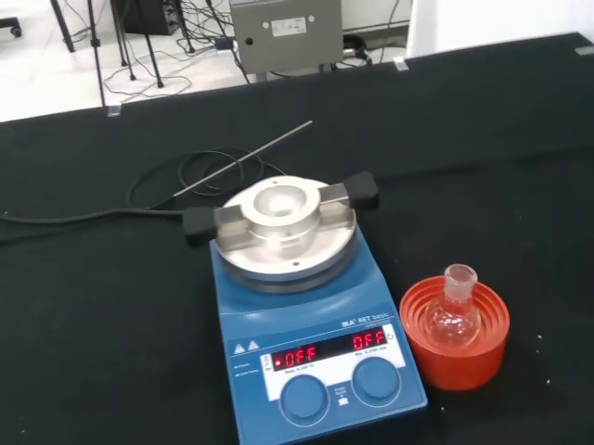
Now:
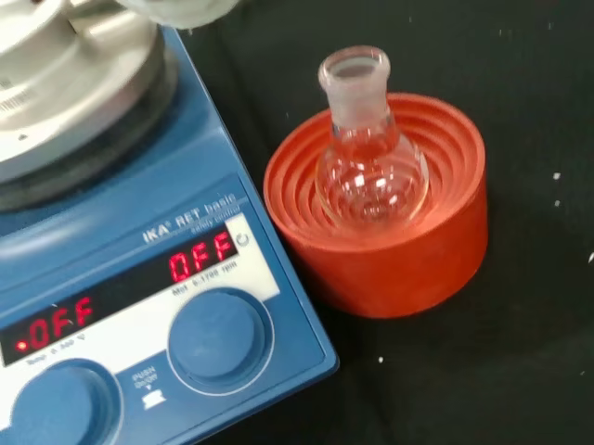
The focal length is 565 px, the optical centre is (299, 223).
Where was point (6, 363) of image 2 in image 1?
[274, 370]
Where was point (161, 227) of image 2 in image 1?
[351, 321]
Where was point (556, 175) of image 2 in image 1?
[539, 336]
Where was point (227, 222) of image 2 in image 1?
[383, 326]
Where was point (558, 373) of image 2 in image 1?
[524, 431]
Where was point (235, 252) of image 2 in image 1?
[386, 342]
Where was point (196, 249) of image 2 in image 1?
[366, 336]
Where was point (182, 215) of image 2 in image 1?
[361, 317]
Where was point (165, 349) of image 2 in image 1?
[350, 380]
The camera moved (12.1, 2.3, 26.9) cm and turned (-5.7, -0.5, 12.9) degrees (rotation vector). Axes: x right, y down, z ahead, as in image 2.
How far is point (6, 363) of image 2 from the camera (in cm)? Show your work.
In image 1: (274, 370)
Lens distortion: small
Without the rotation = (274, 370) rotated by (5.7, 0.5, -12.9) degrees = (306, 313)
Parallax in x = 306 - 6 = 300 px
Pixels from centre = 306 - 299 = 7 px
Depth = (focal length × move right - pixels from centre × move ahead) / parallax = (565 × 12.1 - 7 × 26.9) / 300 = (6836.5 - 188.3) / 300 = 6648.2 / 300 = 22.2 cm
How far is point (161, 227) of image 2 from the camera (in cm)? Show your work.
In image 1: (351, 321)
Lens distortion: small
Without the rotation = (351, 321) rotated by (5.7, 0.5, -12.9) degrees = (369, 250)
Parallax in x = 369 - 161 = 208 px
Pixels from centre = 369 - 299 = 70 px
Depth = (focal length × move right - pixels from centre × move ahead) / parallax = (565 × 12.1 - 70 × 26.9) / 208 = (6836.5 - 1883) / 208 = 4953.5 / 208 = 23.8 cm
